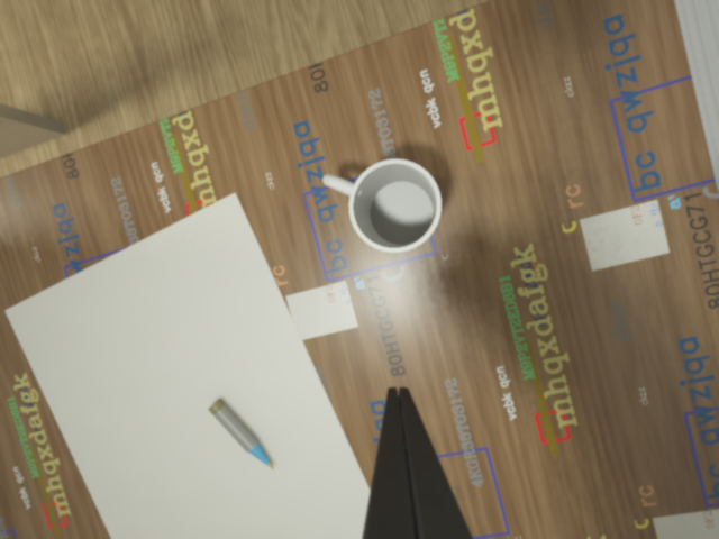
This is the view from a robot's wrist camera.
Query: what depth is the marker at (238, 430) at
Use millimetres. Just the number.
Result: 445
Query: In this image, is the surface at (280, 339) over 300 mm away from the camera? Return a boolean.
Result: true
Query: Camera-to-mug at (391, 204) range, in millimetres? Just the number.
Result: 409
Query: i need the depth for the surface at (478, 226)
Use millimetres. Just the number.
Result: 402
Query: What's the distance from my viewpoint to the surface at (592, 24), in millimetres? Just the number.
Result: 370
